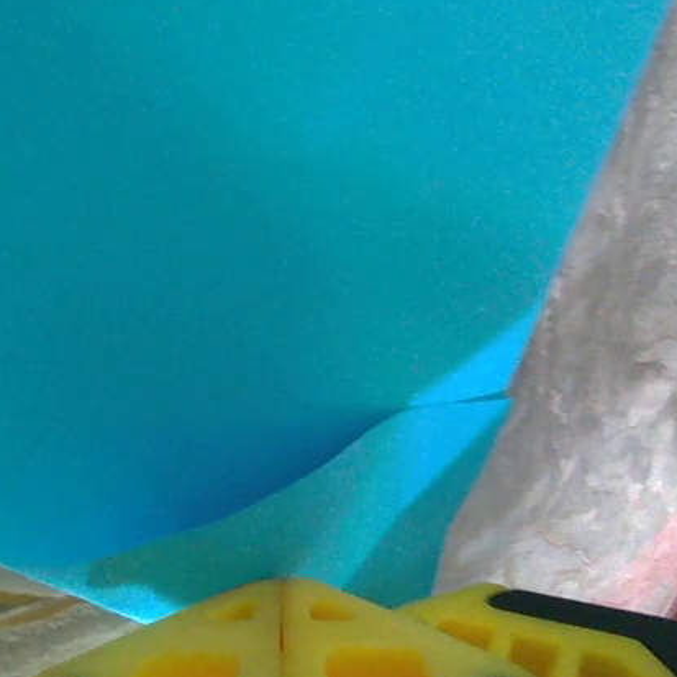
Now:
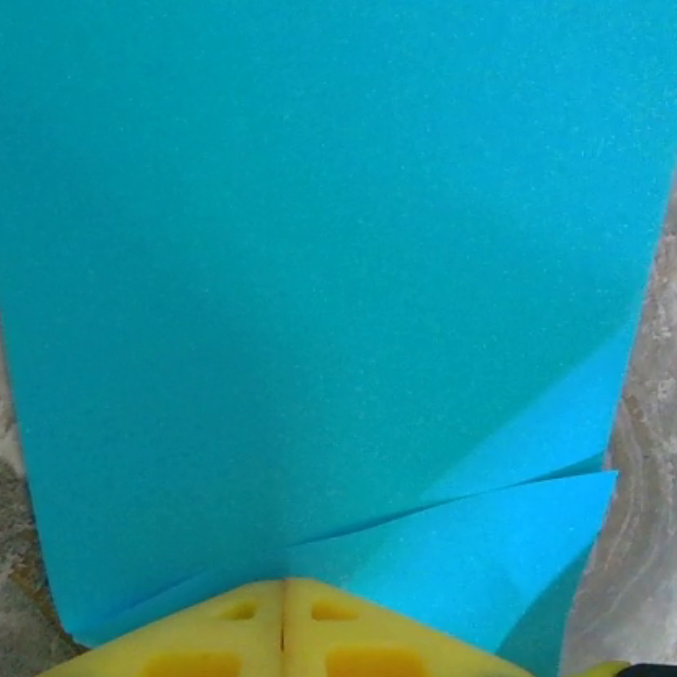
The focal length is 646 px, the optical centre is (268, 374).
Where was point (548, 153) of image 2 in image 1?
out of view
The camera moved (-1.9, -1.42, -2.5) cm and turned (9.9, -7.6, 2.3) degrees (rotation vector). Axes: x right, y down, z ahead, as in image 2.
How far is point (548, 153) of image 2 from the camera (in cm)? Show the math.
Same point in image 1: out of view, so can't triangulate
Depth by eye: about 9.6 cm
